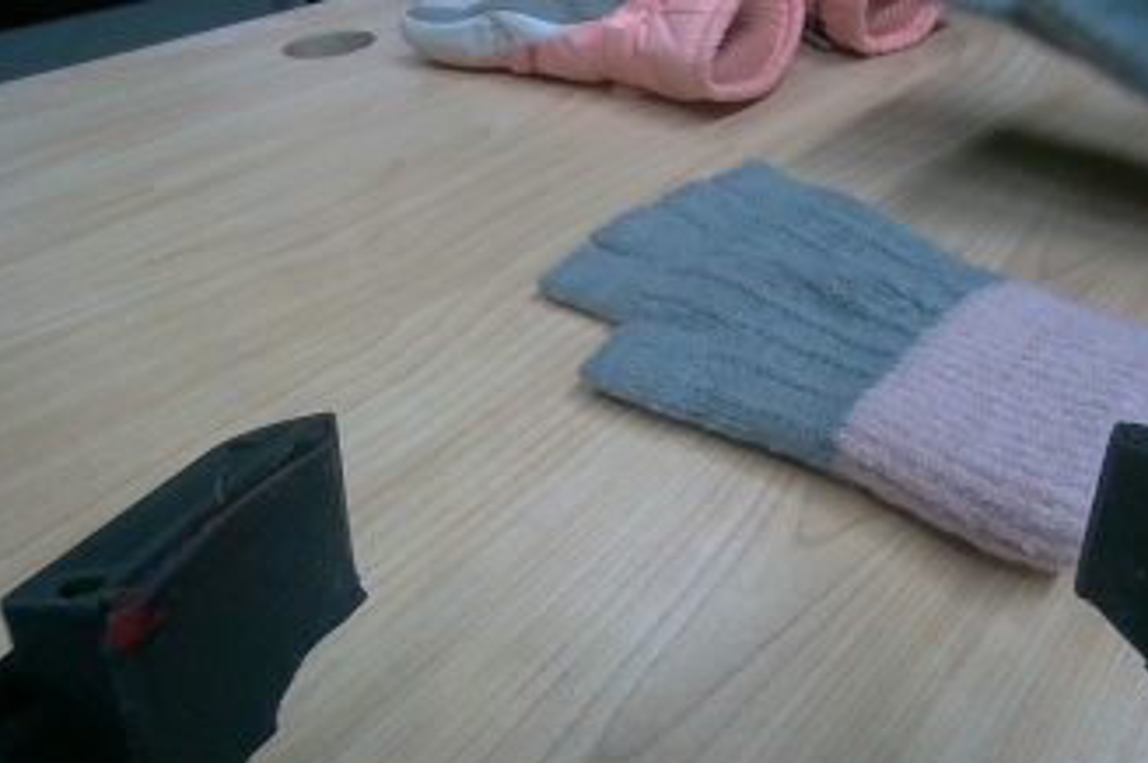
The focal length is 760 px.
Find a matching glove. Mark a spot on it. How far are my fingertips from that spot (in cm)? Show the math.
Where the fingertips would meet: pixel (708, 470), depth ≈ 11.4 cm
Matching glove: pixel (691, 50), depth ≈ 29.9 cm
Ahead = object depth - fingertip depth = 29.9 - 11.4 = 18.5 cm
Right of the fingertips ≈ 0.9 cm
Down from the fingertips ≈ -15.4 cm
Straight-line distance = √(ahead² + right² + down²) = √(18.5² + 0.9² + (-15.4)²) = 24.1 cm
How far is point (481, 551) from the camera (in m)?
0.157
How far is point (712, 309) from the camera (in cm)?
20.0
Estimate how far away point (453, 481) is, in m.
0.171
